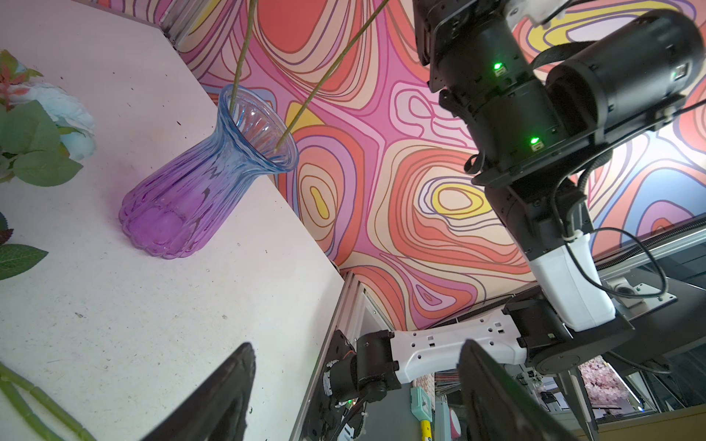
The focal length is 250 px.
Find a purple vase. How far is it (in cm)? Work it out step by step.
Position in the image: (179, 204)
Endpoints: (146, 250), (273, 111)
Apparent size = sqrt((273 - 146)^2 + (250 - 111)^2) = 188 px
Real size ≈ 22.5 cm
Depth = focal length * real size / apparent size = 250 * 22.5 / 188 = 29.9 cm
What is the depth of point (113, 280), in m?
0.278
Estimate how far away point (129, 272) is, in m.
0.294
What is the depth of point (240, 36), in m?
0.583
